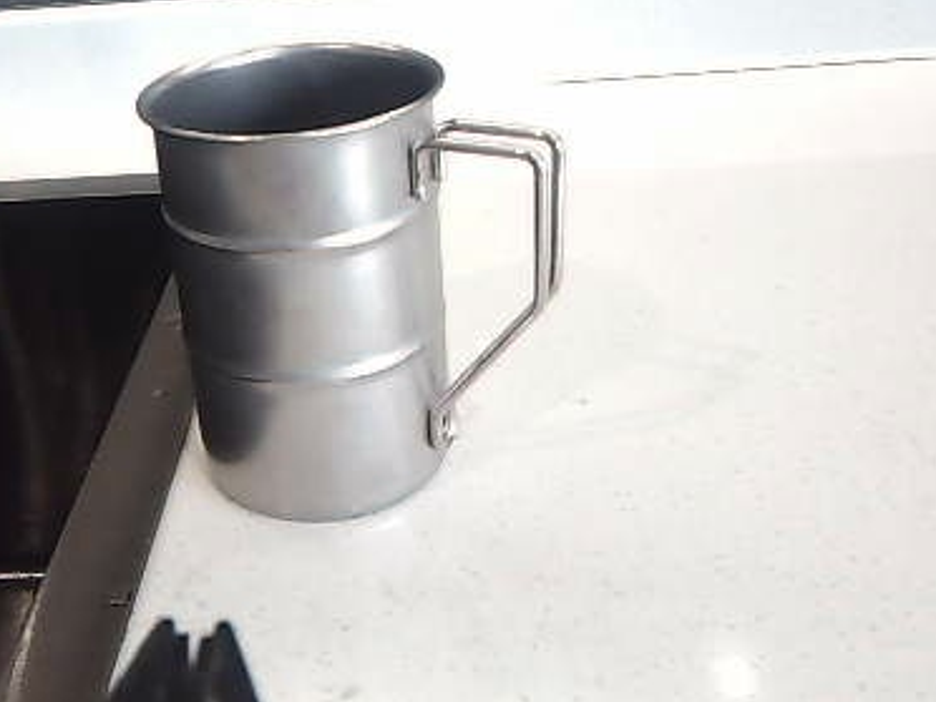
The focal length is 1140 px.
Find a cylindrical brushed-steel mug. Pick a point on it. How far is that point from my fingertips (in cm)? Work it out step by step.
Where the fingertips would meet: at (199, 671), depth ≈ 9.6 cm
Cylindrical brushed-steel mug: at (300, 152), depth ≈ 24.7 cm
Ahead = object depth − fingertip depth = 24.7 − 9.6 = 15.1 cm
Right of the fingertips ≈ 0.8 cm
Down from the fingertips ≈ -5.3 cm
Distance = √(ahead² + right² + down²) = √(15.1² + 0.8² + (-5.3)²) = 16.0 cm
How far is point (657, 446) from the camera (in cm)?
31.0
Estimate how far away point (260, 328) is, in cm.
27.0
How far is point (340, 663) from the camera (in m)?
0.250
